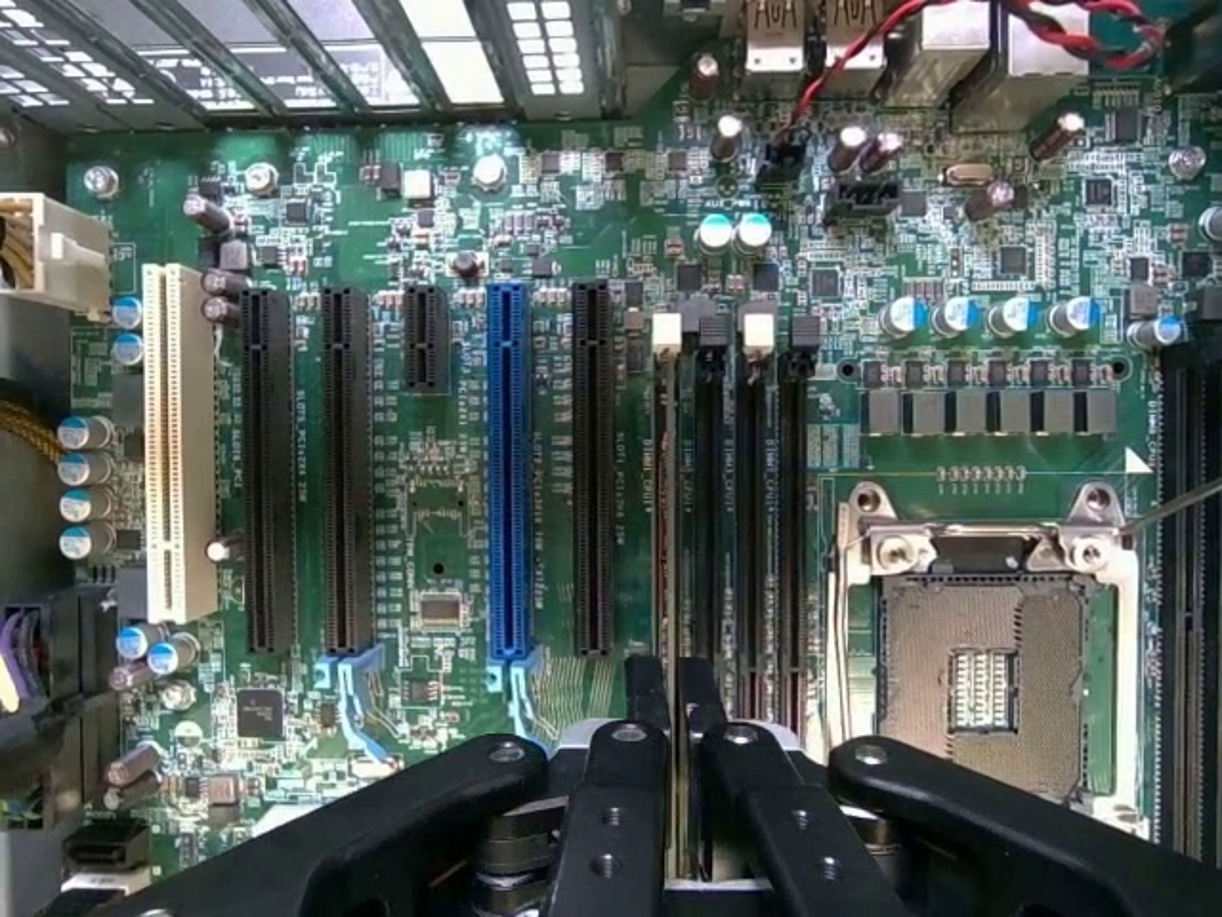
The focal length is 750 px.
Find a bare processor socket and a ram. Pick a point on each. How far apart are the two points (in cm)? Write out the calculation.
Bare processor socket: at (984, 667), depth ≈ 18.5 cm
Ram: at (663, 499), depth ≈ 18.5 cm
Gap in the image plane ≈ 9.0 cm
Depth gap = 18.5 − 18.5 = 0.0 cm
Straight-line distance = √(gap in the image plane² + depth gap²) = √(9.0² + 0.0²) = 9.0 cm
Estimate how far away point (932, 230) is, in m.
0.18
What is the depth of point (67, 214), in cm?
17.7
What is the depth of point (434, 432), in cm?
19.1
